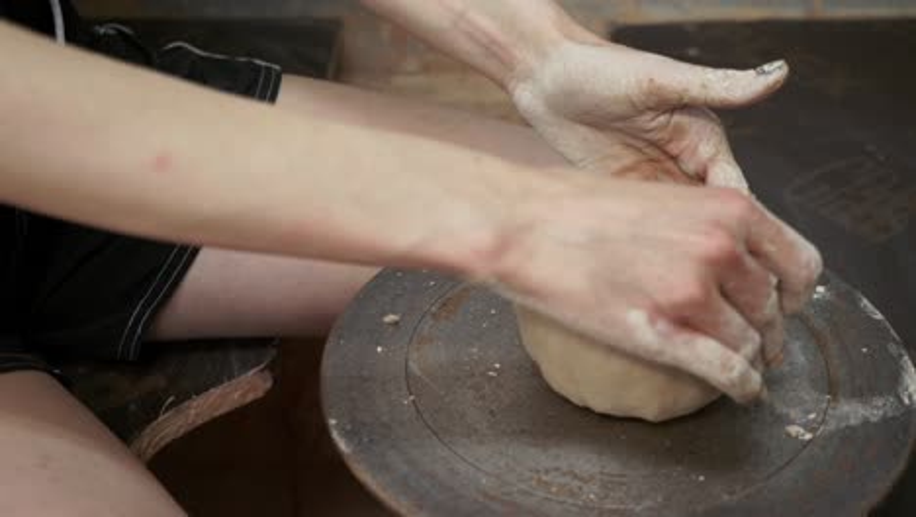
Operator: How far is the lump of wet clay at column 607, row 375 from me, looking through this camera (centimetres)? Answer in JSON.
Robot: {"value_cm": 82.7}
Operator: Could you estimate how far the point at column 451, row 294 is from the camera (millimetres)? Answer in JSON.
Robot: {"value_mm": 948}
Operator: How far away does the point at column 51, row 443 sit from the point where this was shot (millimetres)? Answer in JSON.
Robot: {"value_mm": 871}
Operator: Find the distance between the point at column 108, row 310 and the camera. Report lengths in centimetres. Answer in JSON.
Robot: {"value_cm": 99.7}
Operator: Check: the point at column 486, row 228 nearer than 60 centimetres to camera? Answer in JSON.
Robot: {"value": false}
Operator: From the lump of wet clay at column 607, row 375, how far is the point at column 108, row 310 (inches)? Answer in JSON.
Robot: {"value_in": 13.5}
